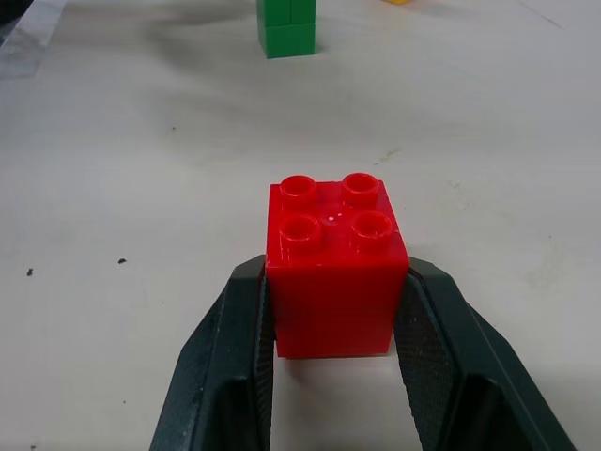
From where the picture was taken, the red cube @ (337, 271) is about 0.076 m away.
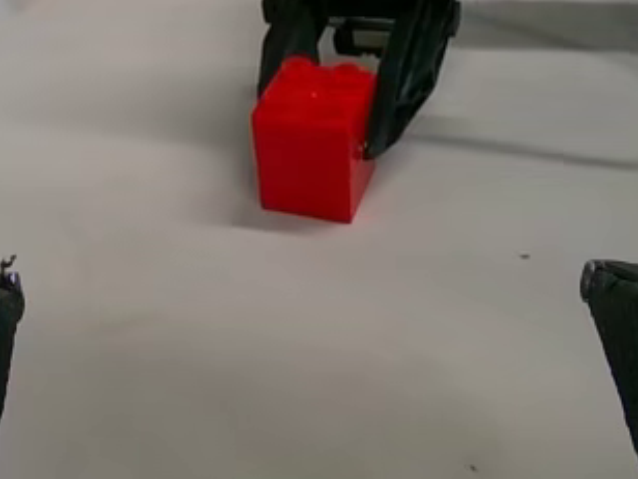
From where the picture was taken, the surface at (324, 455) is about 0.186 m away.
